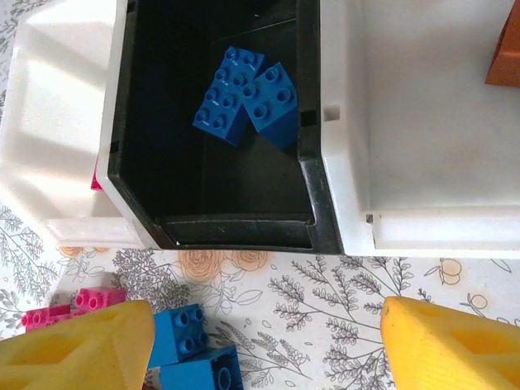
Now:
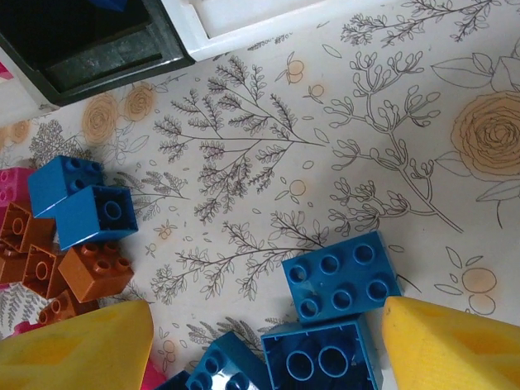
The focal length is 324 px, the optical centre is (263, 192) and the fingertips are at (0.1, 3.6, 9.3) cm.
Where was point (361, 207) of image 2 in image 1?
out of view
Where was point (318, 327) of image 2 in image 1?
out of view
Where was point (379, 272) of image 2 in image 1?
out of view
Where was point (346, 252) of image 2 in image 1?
out of view
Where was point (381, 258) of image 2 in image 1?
out of view
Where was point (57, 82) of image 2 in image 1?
[175, 235]
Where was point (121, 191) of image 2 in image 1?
[229, 352]
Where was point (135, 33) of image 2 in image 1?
[287, 221]
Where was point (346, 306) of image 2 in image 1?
out of view
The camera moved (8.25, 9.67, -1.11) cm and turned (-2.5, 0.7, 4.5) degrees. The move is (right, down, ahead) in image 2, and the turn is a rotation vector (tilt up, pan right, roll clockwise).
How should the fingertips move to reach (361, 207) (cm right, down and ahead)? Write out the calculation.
In image 1: out of view, so can't triangulate
Depth ≈ 16.3 cm
Right of the camera = (x − centre x) × depth ÷ focal length = (361 − 263) × 16.3 ÷ 324 = 4.9 cm
Down from the camera = (y − centre y) × depth ÷ focal length = (207 − 192) × 16.3 ÷ 324 = 0.8 cm
From the fingertips = (right, down, depth) − fingertips = (4.9, 0.8, 16.3) − (0.1, 3.6, 9.3) = (4.8, -2.8, 7.0) cm
Would closing now pinch that exact spot? no
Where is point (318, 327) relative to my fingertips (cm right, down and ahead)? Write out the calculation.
In image 1: out of view, so can't triangulate
Depth ≈ 14.2 cm
Right of the camera = (x − centre x) × depth ÷ focal length = (318 − 263) × 14.2 ÷ 324 = 2.4 cm
Down from the camera = (y − centre y) × depth ÷ focal length = (327 − 192) × 14.2 ÷ 324 = 5.9 cm
From the fingertips = (right, down, depth) − fingertips = (2.4, 5.9, 14.2) − (0.1, 3.6, 9.3) = (2.3, 2.3, 4.9) cm
Would closing now pinch that exact spot? no
